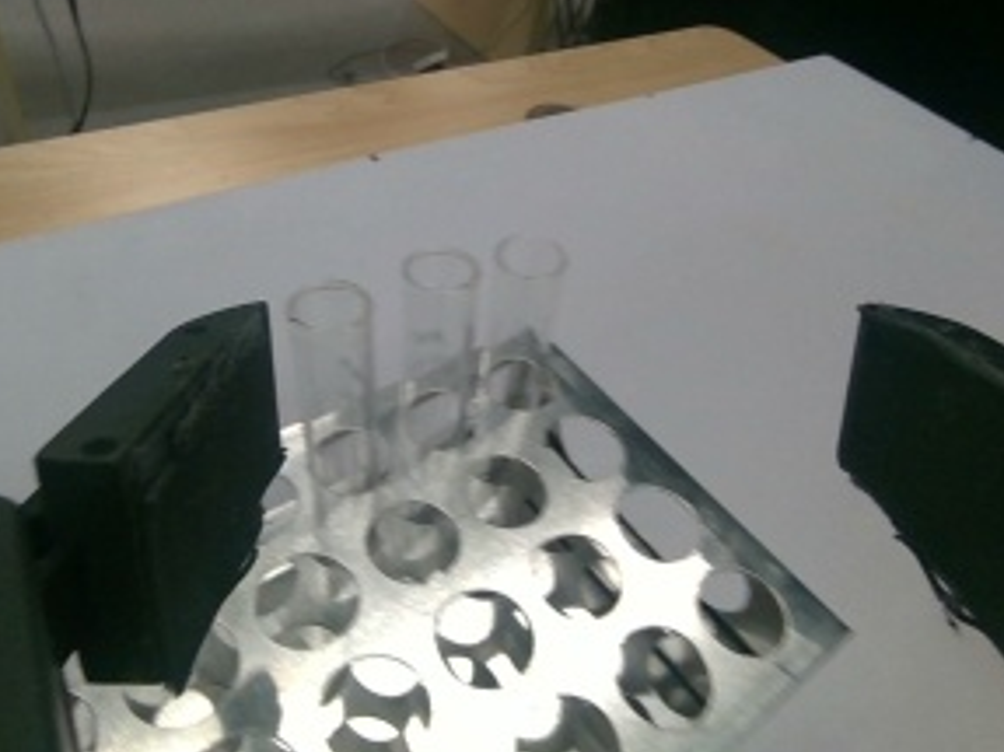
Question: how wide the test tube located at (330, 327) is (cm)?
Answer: 1.5 centimeters

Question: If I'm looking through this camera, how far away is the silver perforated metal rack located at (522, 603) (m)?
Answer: 0.145 meters

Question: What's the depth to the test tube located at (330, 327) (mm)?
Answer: 138 millimeters

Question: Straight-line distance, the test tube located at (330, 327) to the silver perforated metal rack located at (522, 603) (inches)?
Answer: 2.5 inches

